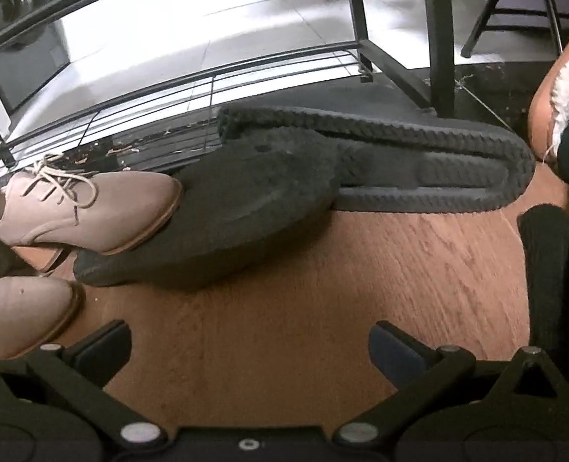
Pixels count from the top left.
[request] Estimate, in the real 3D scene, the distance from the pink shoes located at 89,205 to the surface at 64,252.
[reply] Best guess: 13.2 cm.
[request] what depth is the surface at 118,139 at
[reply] Roughly 58.0 cm from the viewpoint.
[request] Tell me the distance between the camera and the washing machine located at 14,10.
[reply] It's roughly 104.8 cm from the lens.
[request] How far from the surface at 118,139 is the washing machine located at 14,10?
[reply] That's roughly 123.1 cm.
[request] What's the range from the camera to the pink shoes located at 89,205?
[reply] 28.0 cm.
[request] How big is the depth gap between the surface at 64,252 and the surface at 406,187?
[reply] Roughly 5.3 cm farther from the camera.
